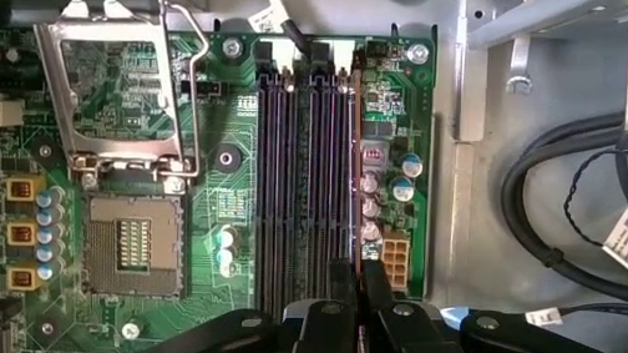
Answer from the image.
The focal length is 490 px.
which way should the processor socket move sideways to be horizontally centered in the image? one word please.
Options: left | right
right

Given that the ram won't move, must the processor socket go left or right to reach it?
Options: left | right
right

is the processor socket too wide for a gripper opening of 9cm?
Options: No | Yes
No

